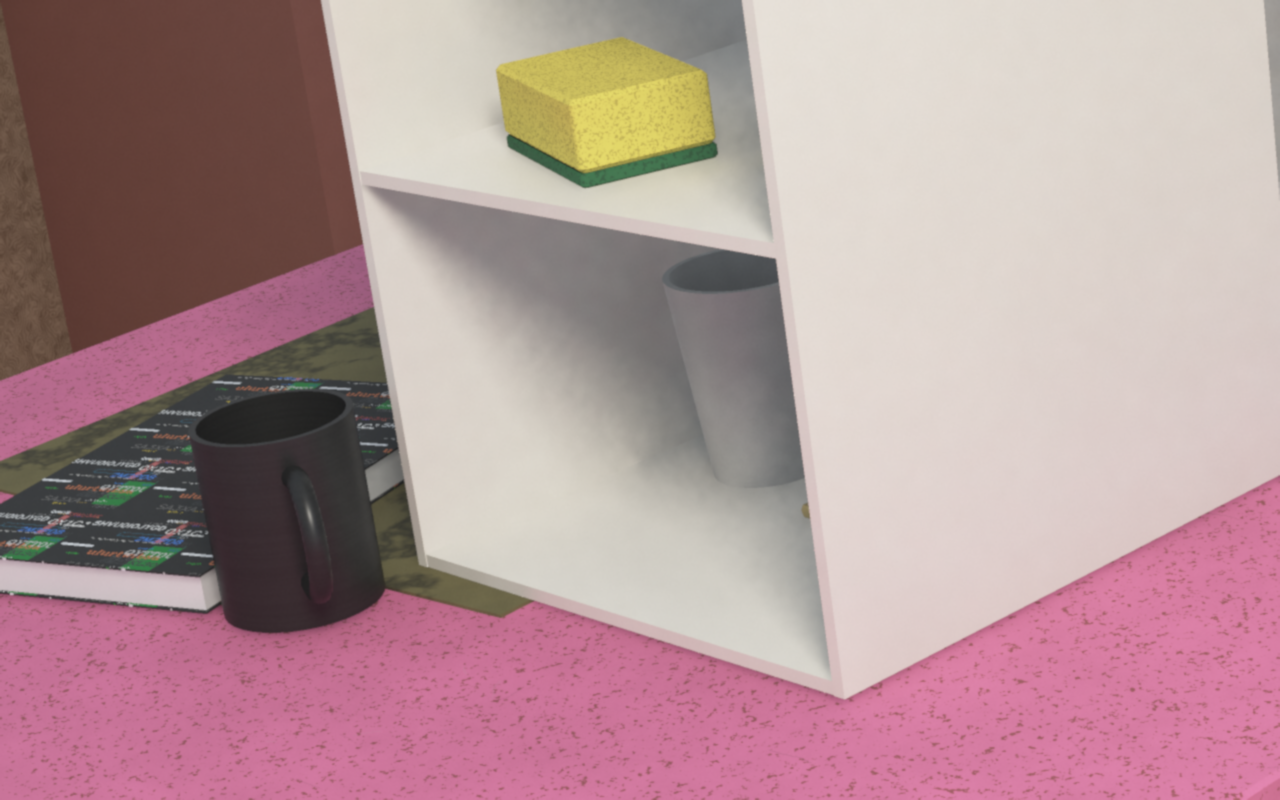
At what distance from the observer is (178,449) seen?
1591 mm

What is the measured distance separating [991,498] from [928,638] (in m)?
0.061

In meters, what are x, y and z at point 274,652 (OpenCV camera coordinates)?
(-0.153, 0.106, 1.382)

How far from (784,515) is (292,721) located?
9.66 inches

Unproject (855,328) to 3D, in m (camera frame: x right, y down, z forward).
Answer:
(0.080, -0.027, 1.226)

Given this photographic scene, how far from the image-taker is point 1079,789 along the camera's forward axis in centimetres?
115.7

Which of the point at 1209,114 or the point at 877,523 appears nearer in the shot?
the point at 877,523

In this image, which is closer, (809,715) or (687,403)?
(809,715)

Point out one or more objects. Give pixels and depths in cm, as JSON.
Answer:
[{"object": "sponge", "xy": [607, 111], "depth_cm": 130.4}]

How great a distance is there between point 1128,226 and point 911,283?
12.3 cm

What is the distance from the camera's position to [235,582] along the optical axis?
139.9 cm

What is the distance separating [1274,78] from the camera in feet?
12.632

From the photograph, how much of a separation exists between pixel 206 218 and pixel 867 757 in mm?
2183

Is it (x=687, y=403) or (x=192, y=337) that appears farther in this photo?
(x=192, y=337)

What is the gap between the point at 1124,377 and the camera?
4.367ft

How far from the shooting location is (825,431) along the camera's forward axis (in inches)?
48.18

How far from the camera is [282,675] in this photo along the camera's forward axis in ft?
4.452

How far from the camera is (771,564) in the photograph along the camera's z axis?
1.377 metres
